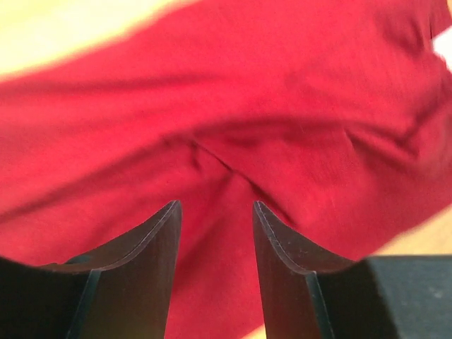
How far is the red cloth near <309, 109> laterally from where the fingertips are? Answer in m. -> Right 0.066 m.
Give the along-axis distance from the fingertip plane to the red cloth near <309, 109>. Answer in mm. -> About 83 mm.
